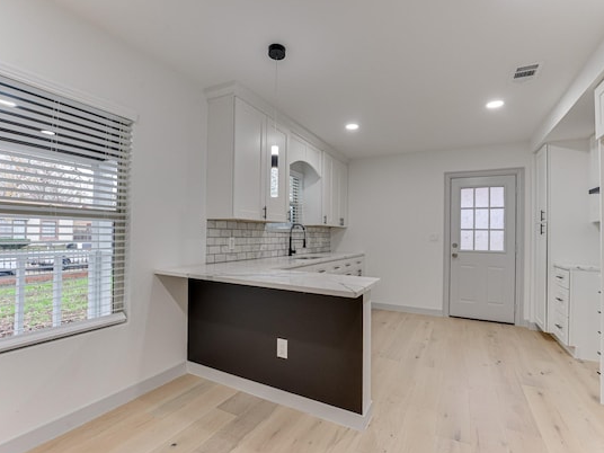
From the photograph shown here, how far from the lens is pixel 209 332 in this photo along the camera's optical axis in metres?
2.48

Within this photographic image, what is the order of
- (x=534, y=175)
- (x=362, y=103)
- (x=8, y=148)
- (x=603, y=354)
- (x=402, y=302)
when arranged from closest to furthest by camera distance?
1. (x=8, y=148)
2. (x=603, y=354)
3. (x=362, y=103)
4. (x=534, y=175)
5. (x=402, y=302)

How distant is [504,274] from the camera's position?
4.11 meters

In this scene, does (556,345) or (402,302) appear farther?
(402,302)

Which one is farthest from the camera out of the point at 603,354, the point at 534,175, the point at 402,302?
the point at 402,302

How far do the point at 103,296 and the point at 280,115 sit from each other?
90.4 inches

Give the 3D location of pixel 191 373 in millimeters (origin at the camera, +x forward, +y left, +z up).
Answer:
(2561, 925, -1230)

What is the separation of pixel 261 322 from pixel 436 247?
10.7ft

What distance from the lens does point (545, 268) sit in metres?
3.51

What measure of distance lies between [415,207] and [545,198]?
5.22ft

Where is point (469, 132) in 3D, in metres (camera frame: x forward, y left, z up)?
(3.72, -2.06, 1.15)

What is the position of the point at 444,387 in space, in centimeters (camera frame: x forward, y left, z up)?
(237, -112, -126)

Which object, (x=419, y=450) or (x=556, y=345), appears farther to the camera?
(x=556, y=345)

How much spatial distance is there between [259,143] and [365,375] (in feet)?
7.12

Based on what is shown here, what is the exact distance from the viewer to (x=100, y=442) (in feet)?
5.70

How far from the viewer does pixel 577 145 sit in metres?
3.32

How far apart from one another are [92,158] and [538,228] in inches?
182

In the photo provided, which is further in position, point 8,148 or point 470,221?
point 470,221

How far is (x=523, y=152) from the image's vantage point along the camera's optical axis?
404 centimetres

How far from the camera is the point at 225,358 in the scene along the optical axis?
2.39 metres

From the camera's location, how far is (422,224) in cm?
460

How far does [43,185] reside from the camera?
1.77 meters

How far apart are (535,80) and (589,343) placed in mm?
2484
